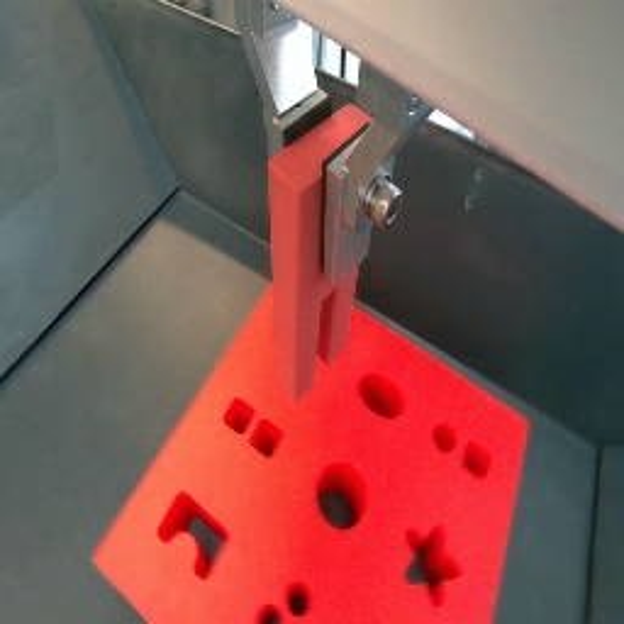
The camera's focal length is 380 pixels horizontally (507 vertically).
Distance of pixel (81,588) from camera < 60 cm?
Yep
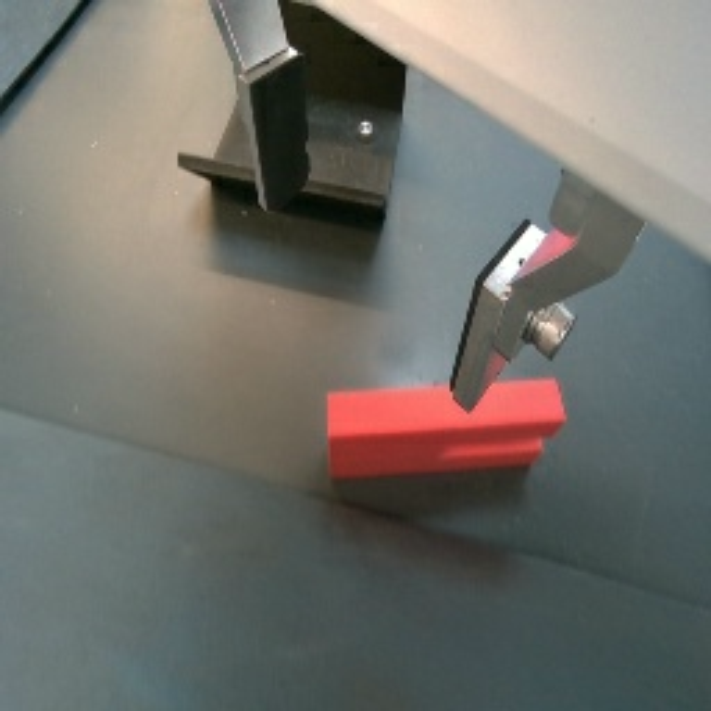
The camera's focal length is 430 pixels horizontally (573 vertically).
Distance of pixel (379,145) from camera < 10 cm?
Nope
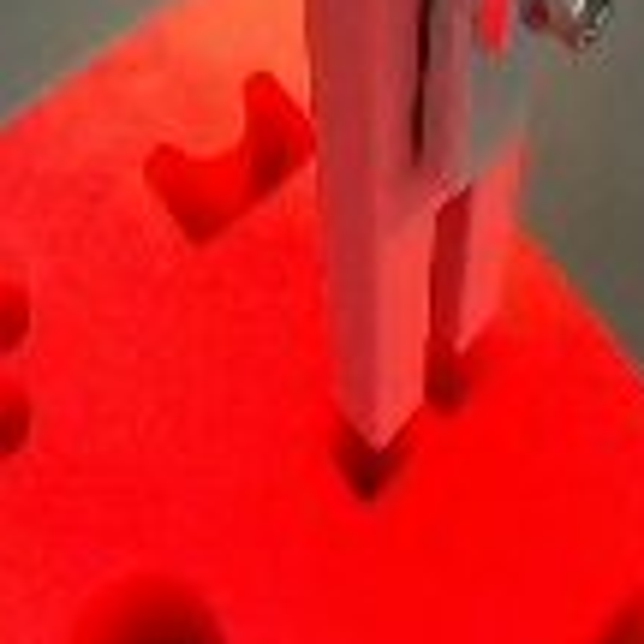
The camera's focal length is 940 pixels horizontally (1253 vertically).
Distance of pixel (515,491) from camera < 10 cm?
Nope
